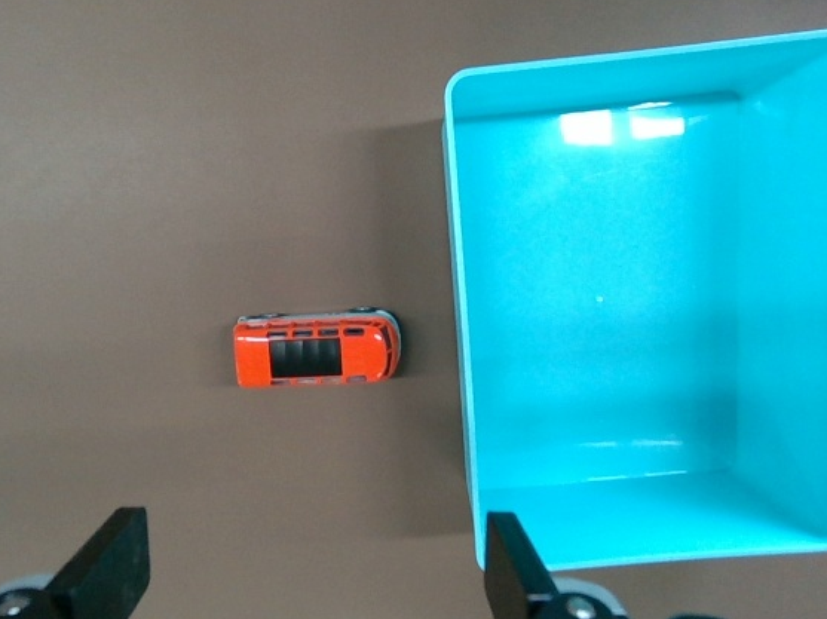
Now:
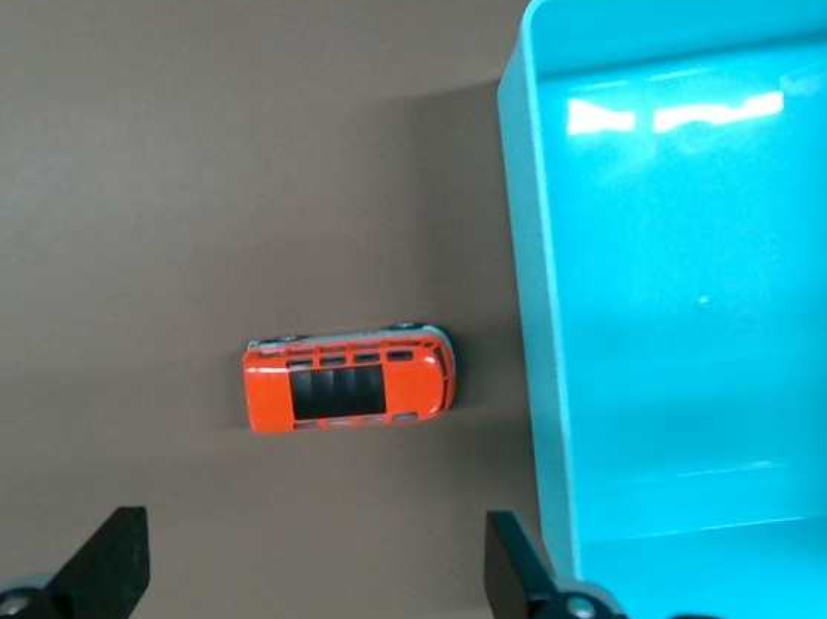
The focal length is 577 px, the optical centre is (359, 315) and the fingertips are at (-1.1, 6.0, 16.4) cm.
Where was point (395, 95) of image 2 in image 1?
[363, 127]
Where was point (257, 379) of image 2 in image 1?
[244, 346]
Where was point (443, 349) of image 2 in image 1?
[388, 328]
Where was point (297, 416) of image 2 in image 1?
[273, 375]
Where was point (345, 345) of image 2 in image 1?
[313, 322]
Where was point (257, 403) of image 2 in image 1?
[243, 364]
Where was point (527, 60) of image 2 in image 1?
[448, 118]
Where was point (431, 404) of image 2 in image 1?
[377, 370]
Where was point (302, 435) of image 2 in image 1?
[277, 391]
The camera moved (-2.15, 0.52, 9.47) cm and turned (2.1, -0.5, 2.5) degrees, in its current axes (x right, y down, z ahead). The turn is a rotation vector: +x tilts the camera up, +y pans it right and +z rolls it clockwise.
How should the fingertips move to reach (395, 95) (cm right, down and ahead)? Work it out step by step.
Match in image 1: (363, 127)
Lens distortion: small
With the camera's turn undone = (363, 127) rotated by (-2.1, 0.5, -2.5) degrees = (360, 150)
Parallax in y = 150 - 95 = 55 px
Pixels from centre = 150 - 315 = -165 px
Depth = (focal length * move down - pixels from centre * move ahead) / parallax = (577 * 0.52 - (-165) * 9.47) / 55 = (300.04 - (-1562.55)) / 55 = 1862.59 / 55 = 33.9 cm
Right of the camera = (x - centre x) * depth / focal length = (395 - 359) * 33.9 / 577 = 2.1 cm
Down from the camera = (y - centre y) * depth / focal length = (95 - 315) * 33.9 / 577 = -12.9 cm
Offset = (right, down, depth) - fingertips = (2.1, -12.9, 33.9) - (-1.1, 6.0, 16.4) = (3.2, -18.9, 17.5) cm
Between the fingers? no
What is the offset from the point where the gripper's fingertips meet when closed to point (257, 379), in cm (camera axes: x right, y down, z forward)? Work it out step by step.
Match in image 1: (244, 346)
Lens distortion: small
With the camera's turn undone = (244, 346) rotated by (-2.1, 0.5, -2.5) degrees = (251, 372)
Parallax in y = 372 - 379 = -7 px, too small to triangulate
Estimated depth ~ 31.2 cm
Right of the camera = (x - centre x) * depth / focal length = (257 - 359) * 31.2 / 577 = -5.5 cm
Down from the camera = (y - centre y) * depth / focal length = (379 - 315) * 31.2 / 577 = 3.5 cm
Offset = (right, down, depth) - fingertips = (-5.5, 3.5, 31.2) - (-1.1, 6.0, 16.4) = (-4.4, -2.5, 14.8) cm
Between the fingers? no
